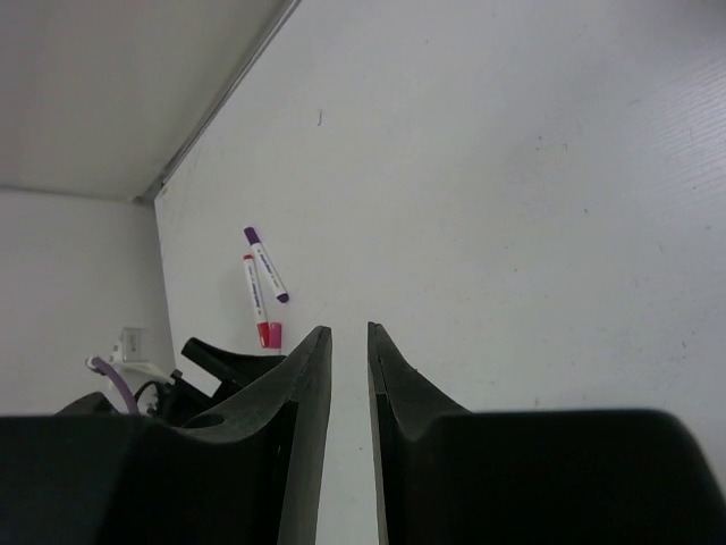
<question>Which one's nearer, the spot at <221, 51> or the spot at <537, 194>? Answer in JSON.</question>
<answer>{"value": "spot at <537, 194>"}</answer>
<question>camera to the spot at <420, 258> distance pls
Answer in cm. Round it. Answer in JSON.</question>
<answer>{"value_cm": 38}</answer>
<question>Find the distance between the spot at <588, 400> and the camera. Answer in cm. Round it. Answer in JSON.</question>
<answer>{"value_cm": 28}</answer>
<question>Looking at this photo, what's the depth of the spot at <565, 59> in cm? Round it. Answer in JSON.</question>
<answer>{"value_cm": 28}</answer>
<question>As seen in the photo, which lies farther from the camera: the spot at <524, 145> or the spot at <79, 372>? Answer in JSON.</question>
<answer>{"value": "spot at <79, 372>"}</answer>
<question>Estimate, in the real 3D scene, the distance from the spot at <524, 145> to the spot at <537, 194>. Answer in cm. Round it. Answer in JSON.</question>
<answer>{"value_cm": 4}</answer>
